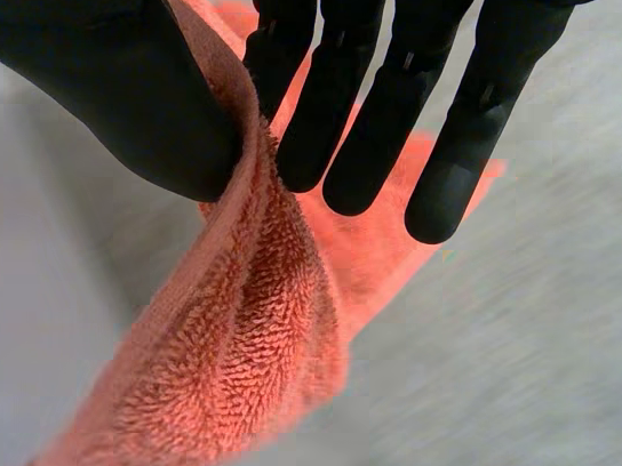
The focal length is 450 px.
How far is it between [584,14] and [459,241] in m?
0.297

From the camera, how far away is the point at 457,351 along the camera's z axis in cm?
50.0

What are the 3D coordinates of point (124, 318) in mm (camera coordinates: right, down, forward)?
(-213, 97, 504)

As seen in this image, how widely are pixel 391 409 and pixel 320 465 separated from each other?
10.1cm

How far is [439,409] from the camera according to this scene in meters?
0.494

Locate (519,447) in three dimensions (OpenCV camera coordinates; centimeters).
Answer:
(21.6, 22.3, 47.6)

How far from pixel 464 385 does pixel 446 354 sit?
0.120 ft

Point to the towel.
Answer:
(240, 358)

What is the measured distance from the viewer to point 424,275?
514mm

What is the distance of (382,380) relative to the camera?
507 millimetres

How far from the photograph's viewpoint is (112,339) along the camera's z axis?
457 mm

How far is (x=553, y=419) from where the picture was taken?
474 millimetres

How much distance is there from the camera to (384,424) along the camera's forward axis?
1.642 feet

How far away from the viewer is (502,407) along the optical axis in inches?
19.06

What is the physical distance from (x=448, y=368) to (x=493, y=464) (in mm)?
104
